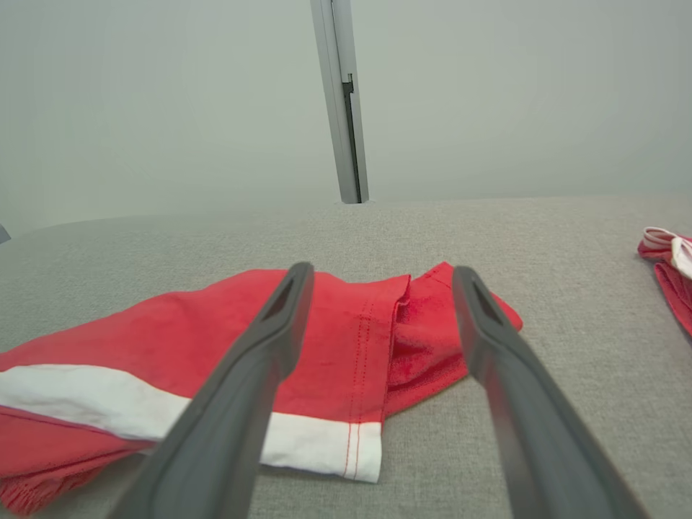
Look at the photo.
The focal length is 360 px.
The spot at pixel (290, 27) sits 65cm from the camera.
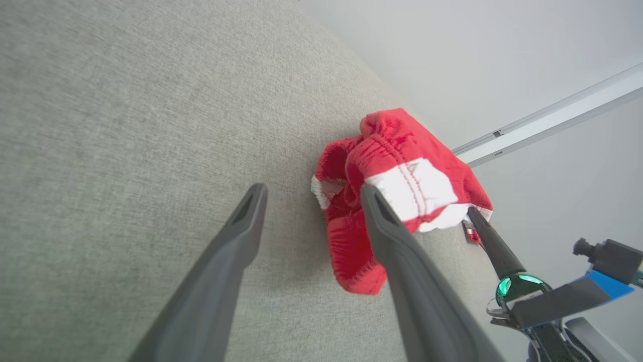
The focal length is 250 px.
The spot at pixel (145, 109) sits 13cm from the camera.
